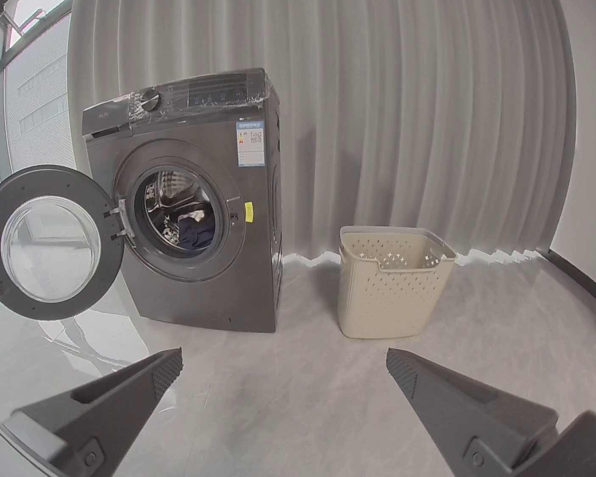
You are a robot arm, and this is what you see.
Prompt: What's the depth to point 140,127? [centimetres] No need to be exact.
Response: about 47 centimetres

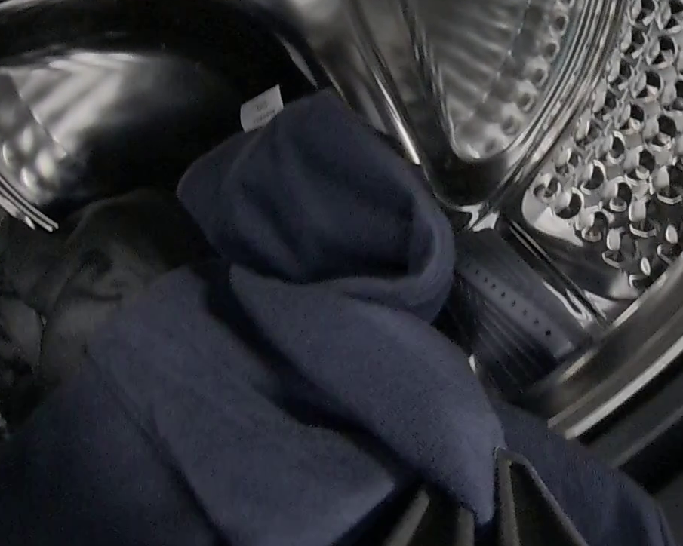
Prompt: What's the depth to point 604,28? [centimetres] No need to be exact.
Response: about 22 centimetres

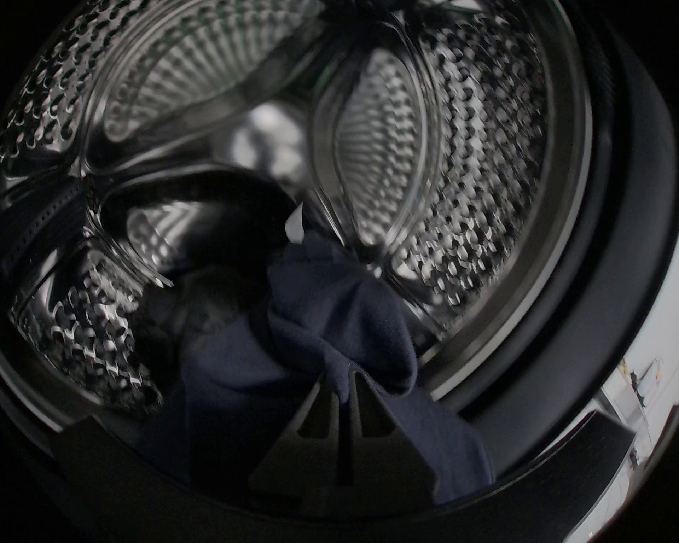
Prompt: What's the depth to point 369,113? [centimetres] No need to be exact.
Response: about 20 centimetres

